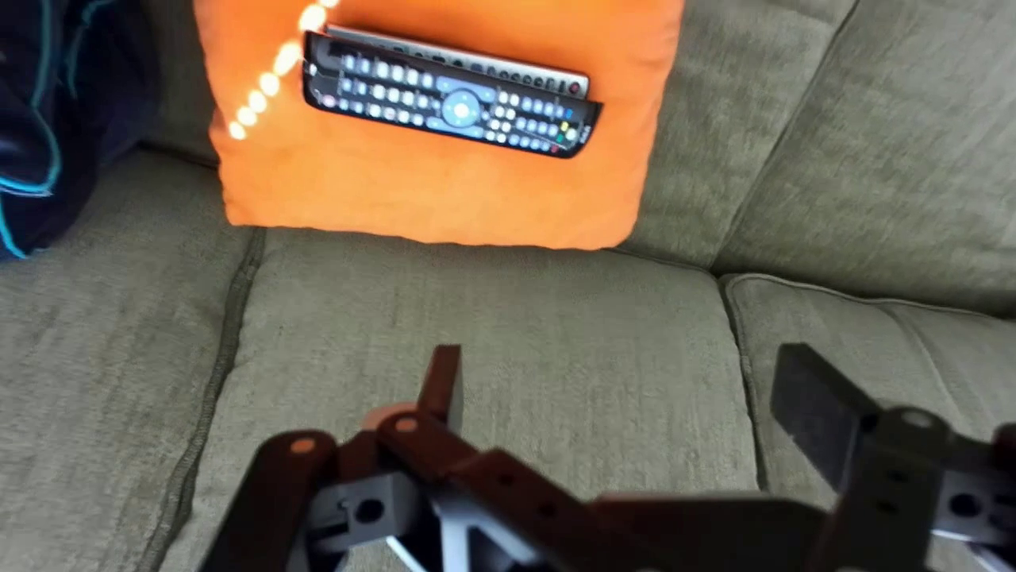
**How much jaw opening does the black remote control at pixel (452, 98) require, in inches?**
~1.8 inches.

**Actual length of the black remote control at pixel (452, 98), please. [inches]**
~8.0 inches.

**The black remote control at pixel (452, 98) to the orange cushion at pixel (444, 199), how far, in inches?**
~4.2 inches.

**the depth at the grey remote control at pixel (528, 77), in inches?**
~16.4 inches.

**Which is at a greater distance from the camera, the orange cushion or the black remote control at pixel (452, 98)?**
The orange cushion.

